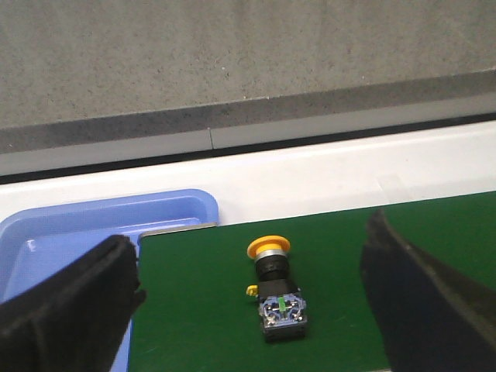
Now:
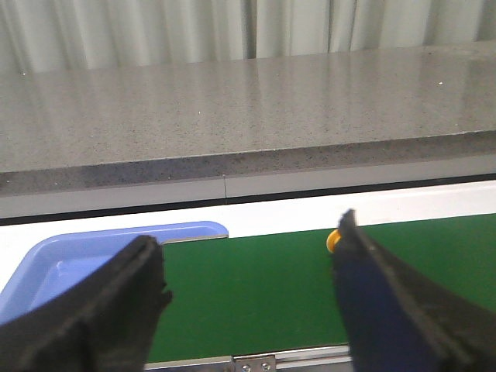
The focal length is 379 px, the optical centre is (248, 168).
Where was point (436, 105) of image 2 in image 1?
[462, 23]
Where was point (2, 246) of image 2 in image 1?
out of view
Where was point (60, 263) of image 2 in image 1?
[32, 241]
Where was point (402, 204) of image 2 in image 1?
[412, 153]
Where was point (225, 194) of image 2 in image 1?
[212, 146]
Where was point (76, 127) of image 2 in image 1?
[26, 62]
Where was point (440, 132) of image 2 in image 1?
[467, 69]
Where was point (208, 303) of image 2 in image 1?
[196, 323]
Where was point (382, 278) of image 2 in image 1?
on the gripper
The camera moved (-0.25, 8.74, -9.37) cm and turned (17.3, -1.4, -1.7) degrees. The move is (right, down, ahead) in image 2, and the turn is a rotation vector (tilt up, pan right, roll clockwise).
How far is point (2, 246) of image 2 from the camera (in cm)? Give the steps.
In image 1: out of view, so can't triangulate
Depth by eye ≈ 55.6 cm
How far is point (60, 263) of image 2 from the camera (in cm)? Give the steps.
In image 1: (32, 241)
Lens distortion: small
With the camera's turn undone = (32, 241) rotated by (-17.3, 1.4, 1.7) degrees = (17, 362)
Shift in y = 362 − 263 = 99 px
Pixels from centre = 362 − 168 = 194 px
Depth = (focal length × move down − pixels from centre × move ahead) ÷ shift = (379 × 8.74 − 194 × (-9.37)) ÷ 99 = (3312.46 − (-1817.78)) ÷ 99 = 5130.24 ÷ 99 = 51.8 cm
